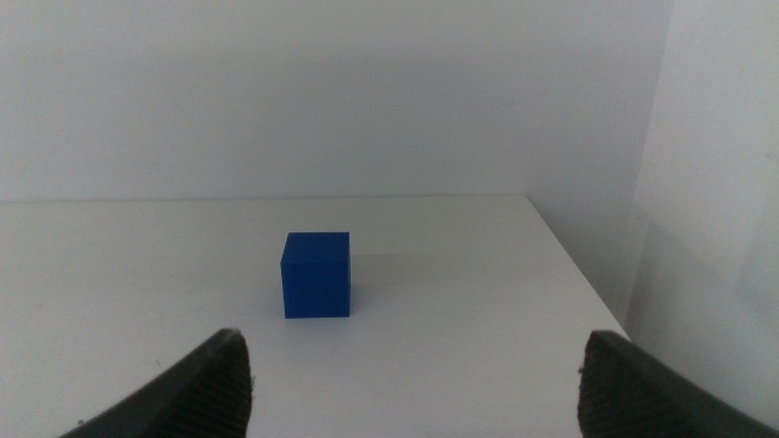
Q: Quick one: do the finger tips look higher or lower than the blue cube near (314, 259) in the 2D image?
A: The finger tips are lower in the 2D image.
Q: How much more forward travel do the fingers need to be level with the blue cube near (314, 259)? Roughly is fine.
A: 27 centimeters along the approach axis.
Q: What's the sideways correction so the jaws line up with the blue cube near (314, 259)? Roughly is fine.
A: Just about 6 centimeters to the left.
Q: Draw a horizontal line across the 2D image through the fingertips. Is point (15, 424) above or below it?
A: Point (15, 424) appears below the fingertips in the 2D image.
